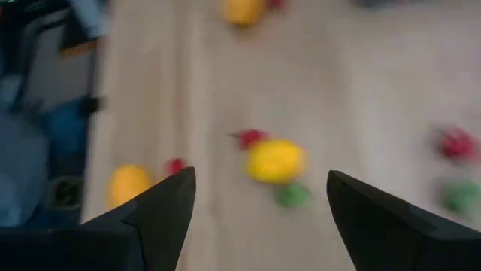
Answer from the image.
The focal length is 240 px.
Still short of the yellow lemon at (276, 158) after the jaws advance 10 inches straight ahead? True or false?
False
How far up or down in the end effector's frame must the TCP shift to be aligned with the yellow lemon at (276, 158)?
Down by 2.5 inches
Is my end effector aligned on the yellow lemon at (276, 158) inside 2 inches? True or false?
False
